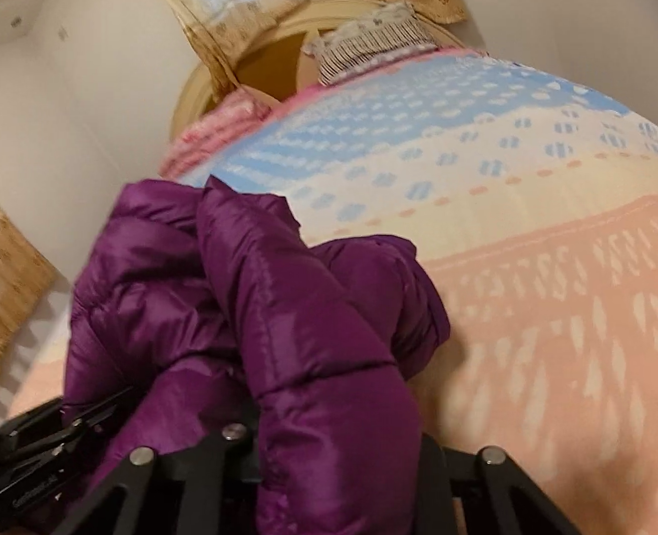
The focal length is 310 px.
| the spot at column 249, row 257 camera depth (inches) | 4 |
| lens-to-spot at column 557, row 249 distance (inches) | 6 |
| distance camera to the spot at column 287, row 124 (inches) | 34 |
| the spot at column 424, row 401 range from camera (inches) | 5 |
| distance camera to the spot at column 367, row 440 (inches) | 2 |
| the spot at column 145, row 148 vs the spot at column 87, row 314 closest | spot at column 87, row 314 |
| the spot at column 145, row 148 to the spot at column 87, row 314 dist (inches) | 87 |
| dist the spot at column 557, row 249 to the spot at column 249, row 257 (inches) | 7 |
